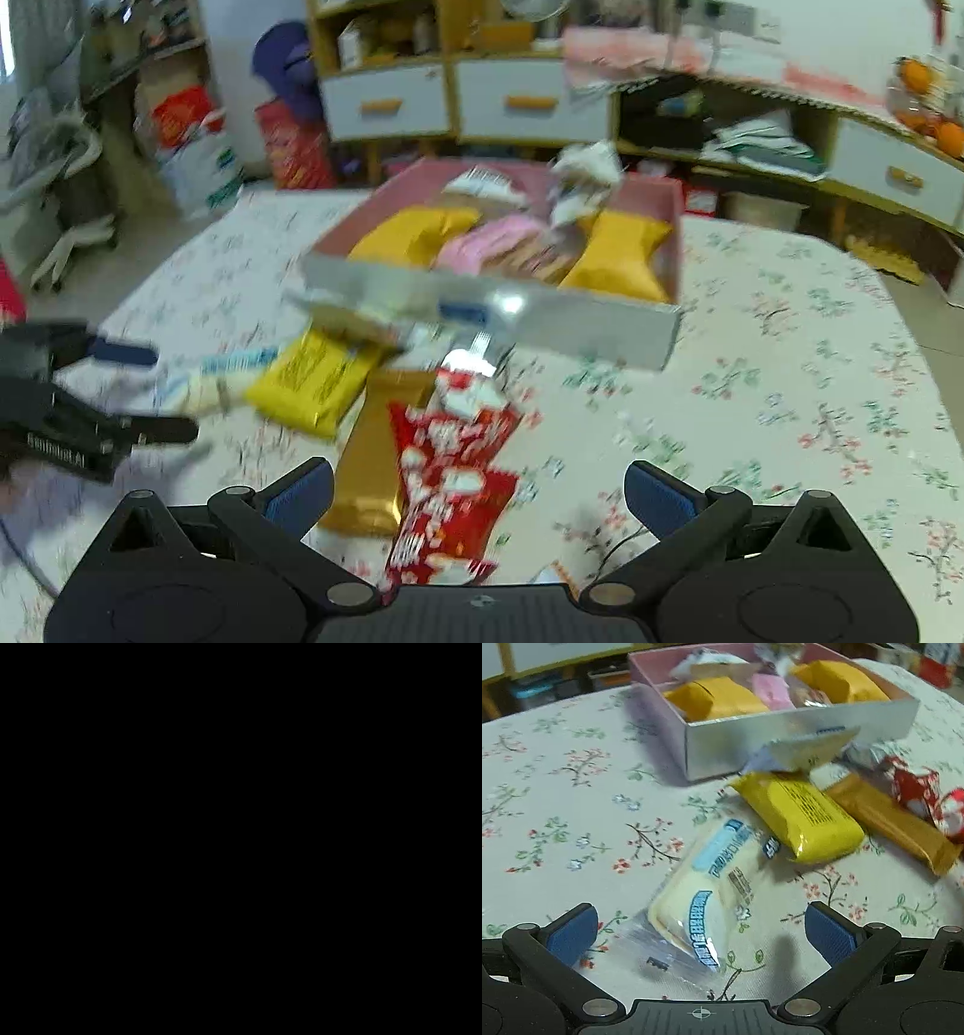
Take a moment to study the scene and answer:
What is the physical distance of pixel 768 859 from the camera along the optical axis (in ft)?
0.66

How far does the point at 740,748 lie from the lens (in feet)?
0.80

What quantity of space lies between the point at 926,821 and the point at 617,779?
22.9 cm

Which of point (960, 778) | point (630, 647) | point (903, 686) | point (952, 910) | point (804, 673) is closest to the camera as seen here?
point (952, 910)

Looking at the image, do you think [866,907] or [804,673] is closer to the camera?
[866,907]

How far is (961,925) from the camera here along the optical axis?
16.7 cm

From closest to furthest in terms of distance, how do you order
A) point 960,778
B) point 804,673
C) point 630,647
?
point 960,778 → point 804,673 → point 630,647

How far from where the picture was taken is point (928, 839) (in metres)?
0.20

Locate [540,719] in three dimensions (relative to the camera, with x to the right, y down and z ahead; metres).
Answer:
(-0.195, -0.128, 0.317)

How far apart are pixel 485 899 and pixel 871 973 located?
0.20 metres

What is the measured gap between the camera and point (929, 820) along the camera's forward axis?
0.21 meters

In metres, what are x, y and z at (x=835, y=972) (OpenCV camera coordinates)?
(0.027, 0.031, 0.074)

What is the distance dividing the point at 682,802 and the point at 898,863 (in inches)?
5.94

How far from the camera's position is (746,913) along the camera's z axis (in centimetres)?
17.9

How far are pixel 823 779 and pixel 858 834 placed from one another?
7.1cm

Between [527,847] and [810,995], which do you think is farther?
[527,847]

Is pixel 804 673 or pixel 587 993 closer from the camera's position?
pixel 587 993

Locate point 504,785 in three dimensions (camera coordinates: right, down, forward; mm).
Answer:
(-181, -43, 243)

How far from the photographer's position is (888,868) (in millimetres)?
201

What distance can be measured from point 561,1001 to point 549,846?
0.540ft

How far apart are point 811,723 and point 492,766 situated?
0.921ft

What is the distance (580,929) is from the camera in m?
0.11

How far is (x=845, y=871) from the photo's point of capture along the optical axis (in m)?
0.20
